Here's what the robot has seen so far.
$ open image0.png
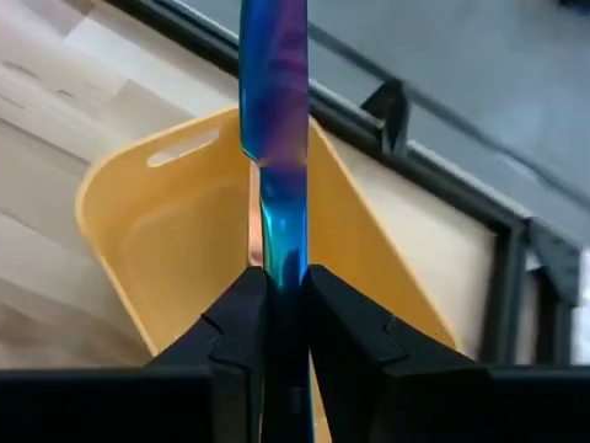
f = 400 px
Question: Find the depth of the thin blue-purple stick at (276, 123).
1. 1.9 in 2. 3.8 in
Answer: 2. 3.8 in

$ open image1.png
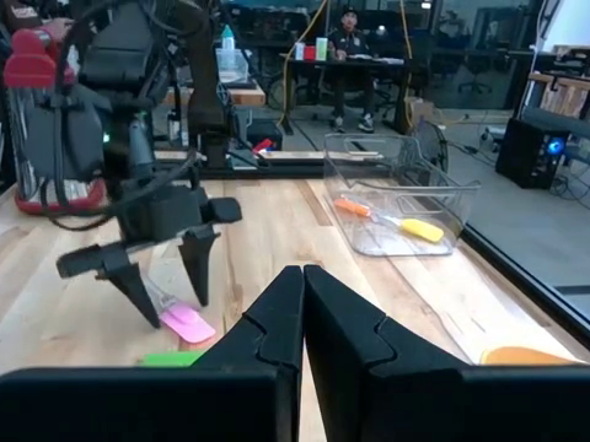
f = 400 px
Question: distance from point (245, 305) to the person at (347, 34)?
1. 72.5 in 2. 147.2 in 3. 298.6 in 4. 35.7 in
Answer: 2. 147.2 in

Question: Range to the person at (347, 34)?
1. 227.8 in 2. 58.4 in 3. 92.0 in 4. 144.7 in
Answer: 4. 144.7 in

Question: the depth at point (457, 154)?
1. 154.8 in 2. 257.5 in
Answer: 1. 154.8 in

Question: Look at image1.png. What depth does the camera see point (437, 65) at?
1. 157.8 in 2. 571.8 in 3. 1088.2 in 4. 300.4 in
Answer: 1. 157.8 in

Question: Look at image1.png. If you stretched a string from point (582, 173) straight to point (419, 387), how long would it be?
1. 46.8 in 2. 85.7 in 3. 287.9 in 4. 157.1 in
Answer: 4. 157.1 in

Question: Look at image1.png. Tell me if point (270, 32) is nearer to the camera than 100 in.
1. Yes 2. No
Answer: 2. No

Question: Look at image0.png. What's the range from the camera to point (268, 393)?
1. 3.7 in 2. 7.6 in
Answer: 1. 3.7 in

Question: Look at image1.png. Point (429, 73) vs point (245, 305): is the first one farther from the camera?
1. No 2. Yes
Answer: 2. Yes

